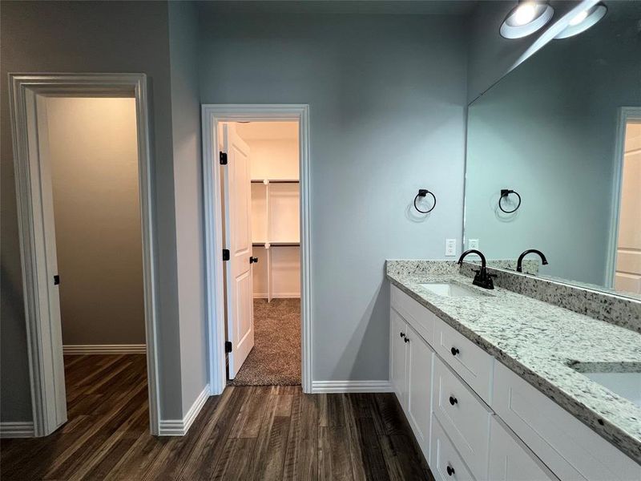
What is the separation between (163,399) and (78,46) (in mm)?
2123

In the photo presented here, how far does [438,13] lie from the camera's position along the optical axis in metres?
1.77

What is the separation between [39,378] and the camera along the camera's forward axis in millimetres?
1478

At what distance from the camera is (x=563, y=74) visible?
3.96 ft

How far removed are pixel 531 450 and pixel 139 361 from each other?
2.94 m

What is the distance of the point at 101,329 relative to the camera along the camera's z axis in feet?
8.03

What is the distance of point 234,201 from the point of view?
2.05m

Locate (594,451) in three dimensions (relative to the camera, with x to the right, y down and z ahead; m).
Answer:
(0.56, 0.43, 0.50)

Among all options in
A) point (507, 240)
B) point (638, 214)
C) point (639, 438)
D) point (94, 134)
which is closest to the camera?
point (639, 438)

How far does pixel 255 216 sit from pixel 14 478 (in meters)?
3.31

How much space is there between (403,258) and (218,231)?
1.42 meters

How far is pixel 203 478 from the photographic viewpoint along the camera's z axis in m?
1.25

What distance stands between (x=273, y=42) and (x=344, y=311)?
2045 millimetres

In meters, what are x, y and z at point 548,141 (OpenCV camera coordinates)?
(1.22, -0.53, 1.32)

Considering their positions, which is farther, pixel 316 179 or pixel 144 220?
pixel 316 179

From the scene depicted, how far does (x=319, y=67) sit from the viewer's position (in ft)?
5.90

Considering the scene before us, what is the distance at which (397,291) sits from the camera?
5.51 ft

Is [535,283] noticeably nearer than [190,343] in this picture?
Yes

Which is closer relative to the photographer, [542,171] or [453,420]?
[453,420]

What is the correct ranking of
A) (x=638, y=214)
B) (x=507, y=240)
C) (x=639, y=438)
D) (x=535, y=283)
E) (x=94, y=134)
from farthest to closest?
(x=94, y=134)
(x=507, y=240)
(x=535, y=283)
(x=638, y=214)
(x=639, y=438)

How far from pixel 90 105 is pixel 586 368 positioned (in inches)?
144

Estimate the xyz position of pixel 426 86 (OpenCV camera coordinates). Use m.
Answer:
(0.78, -1.14, 1.82)

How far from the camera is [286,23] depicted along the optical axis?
5.81 feet
